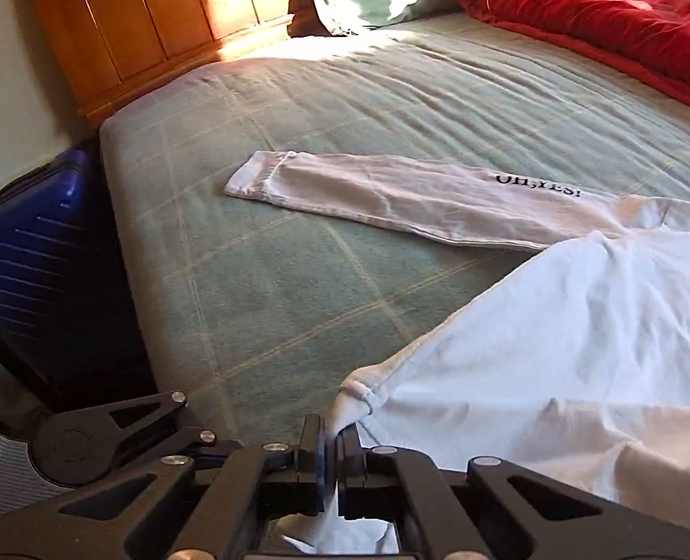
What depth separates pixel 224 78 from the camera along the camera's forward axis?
918 millimetres

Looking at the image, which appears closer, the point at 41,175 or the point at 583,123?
the point at 583,123

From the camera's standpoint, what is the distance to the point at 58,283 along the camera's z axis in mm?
834

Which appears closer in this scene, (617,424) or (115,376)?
(617,424)

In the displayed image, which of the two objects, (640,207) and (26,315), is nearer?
(640,207)

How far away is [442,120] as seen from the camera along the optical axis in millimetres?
600

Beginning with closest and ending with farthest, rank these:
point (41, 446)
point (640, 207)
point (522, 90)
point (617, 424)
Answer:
point (41, 446) < point (617, 424) < point (640, 207) < point (522, 90)

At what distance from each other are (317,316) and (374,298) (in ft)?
0.158

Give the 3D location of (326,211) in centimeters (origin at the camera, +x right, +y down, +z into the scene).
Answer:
(-1.9, -7.1, 47.8)

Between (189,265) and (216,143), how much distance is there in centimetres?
27.7

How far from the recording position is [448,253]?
0.409 meters

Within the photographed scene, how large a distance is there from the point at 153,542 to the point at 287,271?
367 mm

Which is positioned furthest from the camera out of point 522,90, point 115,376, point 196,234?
point 115,376

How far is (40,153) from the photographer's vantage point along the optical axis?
105.5 centimetres

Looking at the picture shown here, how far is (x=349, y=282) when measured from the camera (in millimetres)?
399

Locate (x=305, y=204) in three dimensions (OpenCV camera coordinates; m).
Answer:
(-0.042, -0.080, 0.495)

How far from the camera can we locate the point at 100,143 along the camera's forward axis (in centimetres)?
90.5

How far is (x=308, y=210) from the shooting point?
0.486 metres

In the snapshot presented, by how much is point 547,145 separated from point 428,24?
70.5 cm

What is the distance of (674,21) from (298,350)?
0.891 m

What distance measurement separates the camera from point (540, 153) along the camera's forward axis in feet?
1.668

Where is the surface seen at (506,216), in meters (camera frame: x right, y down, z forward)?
(0.153, -0.063, 0.426)

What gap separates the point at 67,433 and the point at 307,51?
3.171 feet
